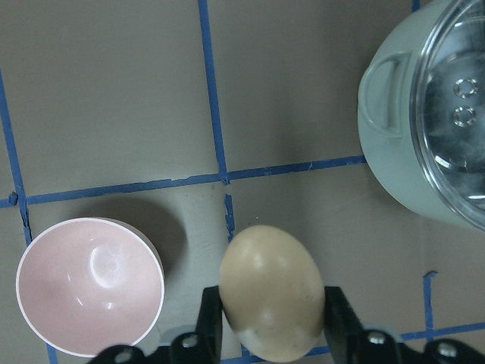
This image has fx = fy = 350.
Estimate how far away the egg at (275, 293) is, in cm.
14.6
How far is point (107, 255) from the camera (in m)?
0.415
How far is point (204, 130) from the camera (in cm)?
41.2
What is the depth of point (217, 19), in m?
0.398
